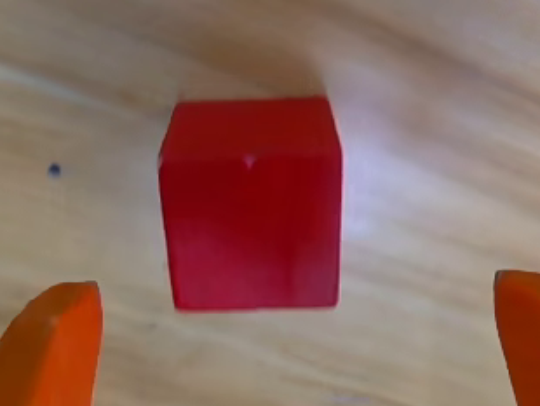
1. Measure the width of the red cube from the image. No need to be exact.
4cm.
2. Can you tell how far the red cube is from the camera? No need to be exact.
15cm.
